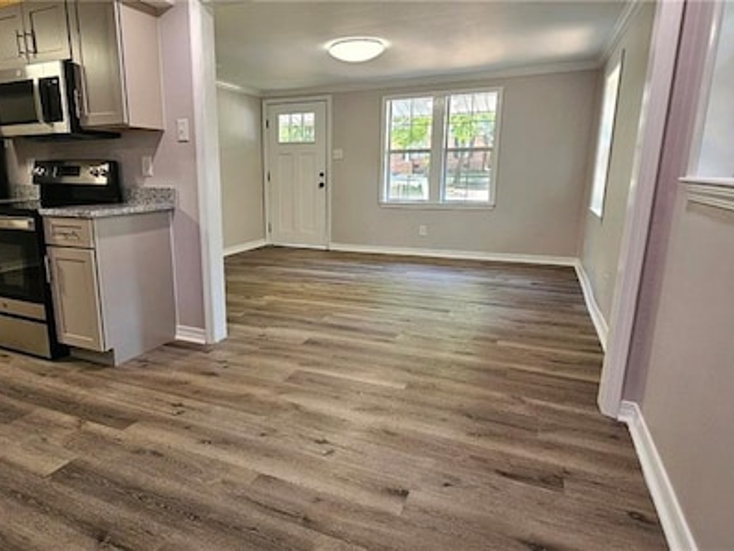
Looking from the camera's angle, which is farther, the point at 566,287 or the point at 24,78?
the point at 566,287

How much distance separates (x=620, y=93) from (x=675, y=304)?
252cm

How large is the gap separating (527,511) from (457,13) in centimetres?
317

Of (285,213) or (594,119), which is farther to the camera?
(285,213)

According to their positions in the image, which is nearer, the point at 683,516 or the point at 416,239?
the point at 683,516

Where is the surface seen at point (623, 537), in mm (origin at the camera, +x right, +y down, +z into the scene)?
(755, 784, 1575)

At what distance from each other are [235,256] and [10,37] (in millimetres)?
3680

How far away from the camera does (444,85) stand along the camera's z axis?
19.1 ft

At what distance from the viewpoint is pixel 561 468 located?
1.90 metres

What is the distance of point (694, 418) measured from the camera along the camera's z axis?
1573mm

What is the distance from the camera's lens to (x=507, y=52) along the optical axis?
15.5ft

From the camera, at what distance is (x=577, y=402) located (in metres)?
2.44

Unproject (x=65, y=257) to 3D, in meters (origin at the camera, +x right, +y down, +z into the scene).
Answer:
(-1.64, -0.10, 2.45)

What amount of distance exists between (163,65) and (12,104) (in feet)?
3.16

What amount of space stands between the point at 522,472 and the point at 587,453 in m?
0.32

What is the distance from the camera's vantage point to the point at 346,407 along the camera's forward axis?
228 centimetres

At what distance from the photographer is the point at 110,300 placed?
2.51 metres

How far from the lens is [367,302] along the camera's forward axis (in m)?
4.10

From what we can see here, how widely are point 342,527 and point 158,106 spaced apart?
7.96 ft

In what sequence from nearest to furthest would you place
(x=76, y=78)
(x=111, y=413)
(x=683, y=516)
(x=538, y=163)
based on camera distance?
(x=683, y=516)
(x=111, y=413)
(x=76, y=78)
(x=538, y=163)

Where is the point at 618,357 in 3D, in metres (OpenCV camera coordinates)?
(1.06, 0.35, 2.26)

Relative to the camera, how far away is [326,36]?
3914mm

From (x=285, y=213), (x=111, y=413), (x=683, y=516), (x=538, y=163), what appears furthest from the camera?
(x=285, y=213)
